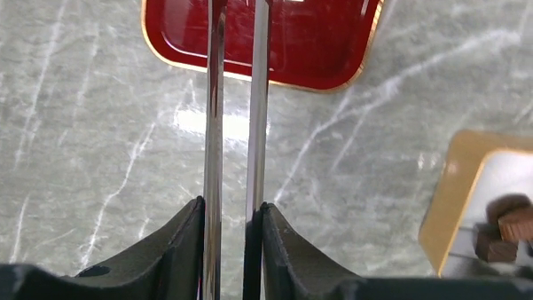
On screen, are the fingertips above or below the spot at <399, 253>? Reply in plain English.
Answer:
In the frame, the fingertips are above the spot at <399, 253>.
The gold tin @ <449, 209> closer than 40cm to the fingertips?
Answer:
Yep
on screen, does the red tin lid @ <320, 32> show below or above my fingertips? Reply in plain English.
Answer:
The red tin lid @ <320, 32> appears above the fingertips in the picture.
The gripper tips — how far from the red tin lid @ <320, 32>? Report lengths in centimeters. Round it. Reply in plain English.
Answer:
The red tin lid @ <320, 32> is located 17cm from the end effector's fingertips.
